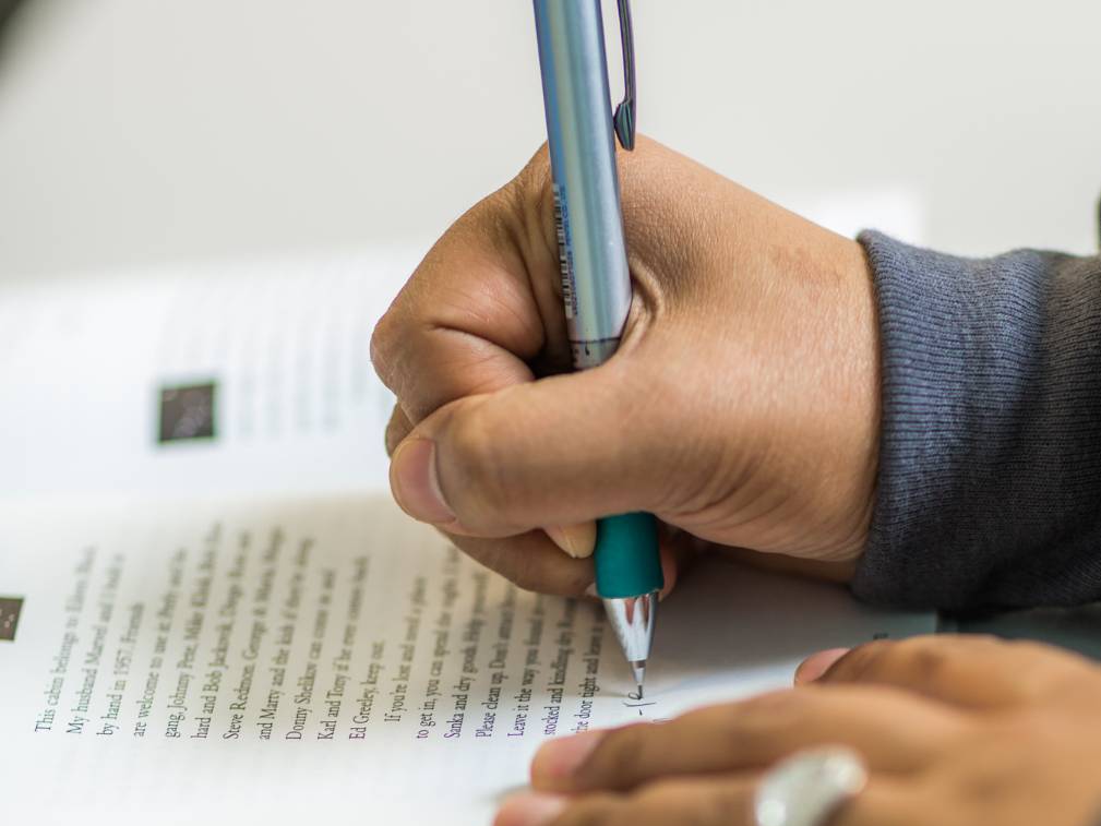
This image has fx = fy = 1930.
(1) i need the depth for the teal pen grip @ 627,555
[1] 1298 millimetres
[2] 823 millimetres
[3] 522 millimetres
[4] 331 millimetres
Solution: 4
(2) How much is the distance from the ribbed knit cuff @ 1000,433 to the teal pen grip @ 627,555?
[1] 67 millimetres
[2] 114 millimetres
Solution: 1
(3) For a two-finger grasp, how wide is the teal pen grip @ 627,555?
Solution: 11 millimetres
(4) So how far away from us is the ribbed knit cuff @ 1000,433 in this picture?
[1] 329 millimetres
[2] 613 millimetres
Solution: 1
